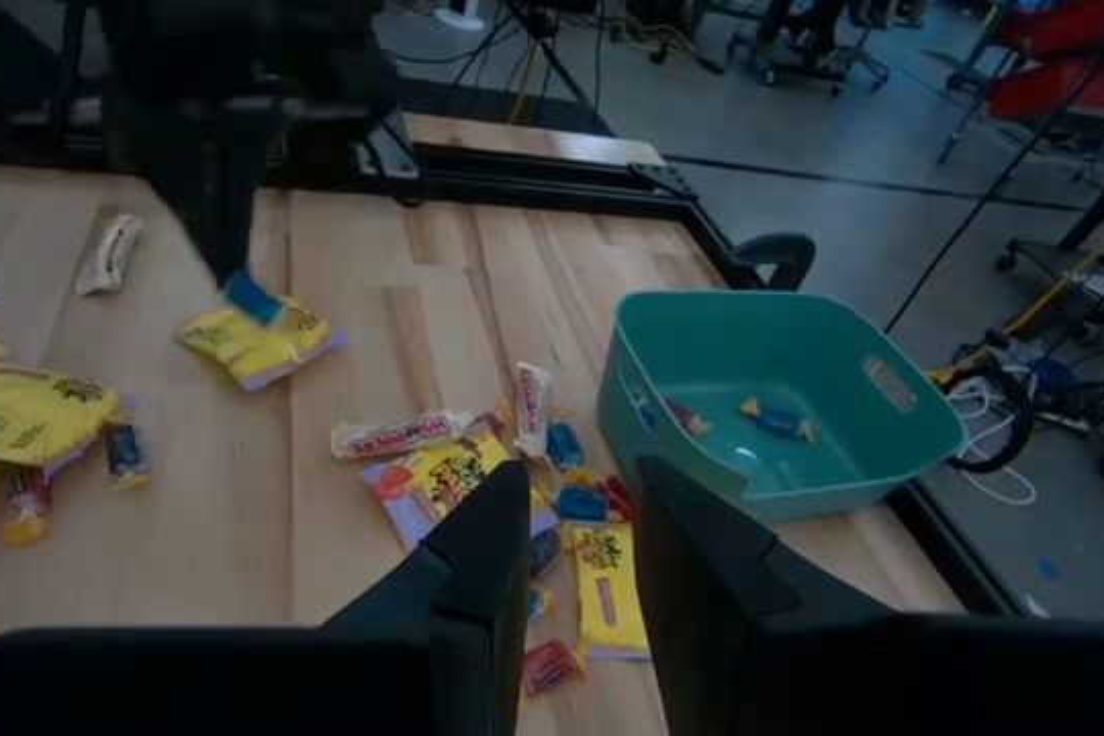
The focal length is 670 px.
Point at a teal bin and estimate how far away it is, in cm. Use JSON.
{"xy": [710, 348], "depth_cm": 47.5}
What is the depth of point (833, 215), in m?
2.96
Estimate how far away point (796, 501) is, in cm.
37.7
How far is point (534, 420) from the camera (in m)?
0.41
